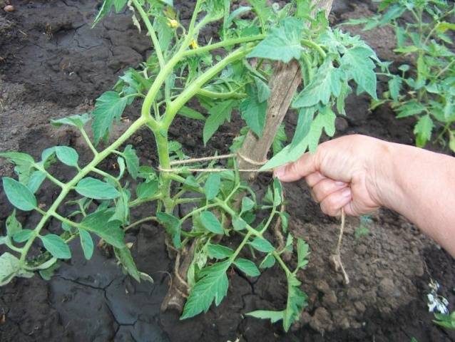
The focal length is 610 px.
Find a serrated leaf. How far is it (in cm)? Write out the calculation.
Position in the image: (293, 302)
Opposite edges: (287, 330), (294, 275)
Size in the image = sqrt((294 - 287)^2 + (330 - 275)^2) = 55 px
Real size: about 6.0 cm
Distance = focal length * real size / size in the image = 610 * 6.0 / 55 = 66.5 cm
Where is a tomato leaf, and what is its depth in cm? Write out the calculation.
Position in the image: (207, 289)
Opposite edges: (185, 318), (229, 261)
Size in the image = sqrt((229 - 185)^2 + (318 - 261)^2) = 72 px
Real size: about 6.9 cm
Distance = focal length * real size / size in the image = 610 * 6.9 / 72 = 58.5 cm
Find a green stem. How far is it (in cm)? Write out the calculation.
Position in the image: (75, 182)
Opposite edges: (19, 263), (140, 117)
Size in the image = sqrt((140 - 19)^2 + (263 - 117)^2) = 190 px
Real size: about 16.9 cm
Distance = focal length * real size / size in the image = 610 * 16.9 / 190 = 54.3 cm
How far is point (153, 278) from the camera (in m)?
0.733
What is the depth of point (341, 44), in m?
0.503
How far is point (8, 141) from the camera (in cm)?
82.7
